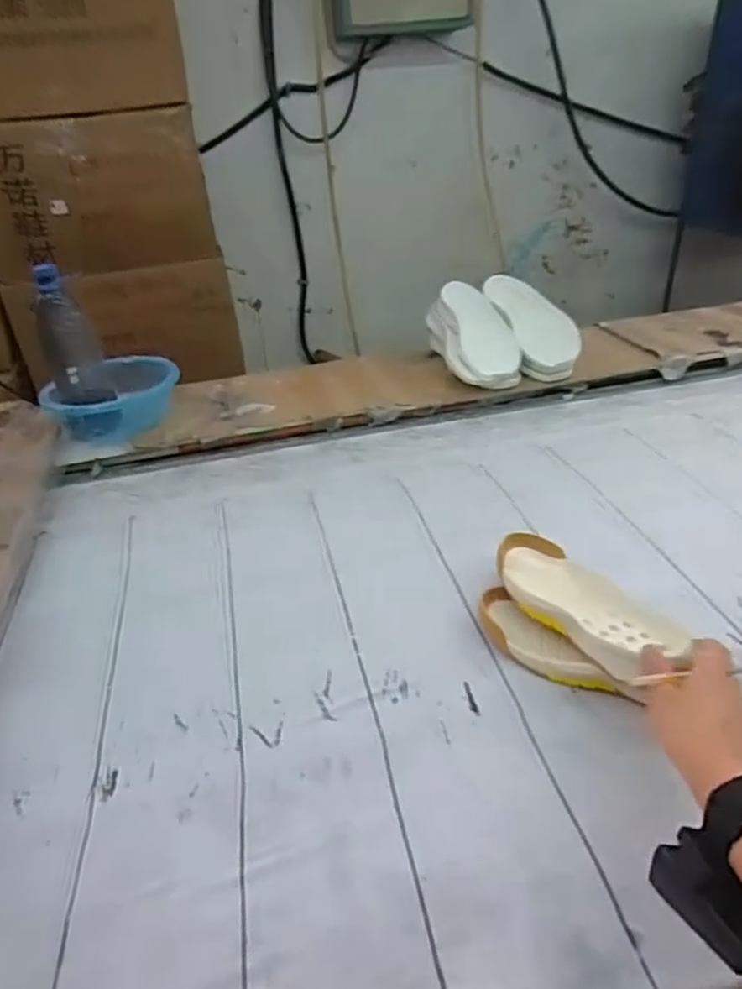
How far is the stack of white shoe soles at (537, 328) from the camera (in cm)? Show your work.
Edges: (507, 275), (559, 381)
True size ≈ 22.7 cm
Size in the image = √((559 − 507)² + (381 − 275)²) = 118 px
Focal length ≈ 640 px
Depth = focal length × true size ÷ size in the image = 640 × 22.7 ÷ 118 = 123.1 cm
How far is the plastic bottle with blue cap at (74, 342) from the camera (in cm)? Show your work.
Edges: (43, 263), (90, 404)
True size ≈ 23.2 cm
Size in the image = √((90 − 43)² + (404 − 263)²) = 149 px
Depth = focal length × true size ÷ size in the image = 640 × 23.2 ÷ 149 = 99.7 cm
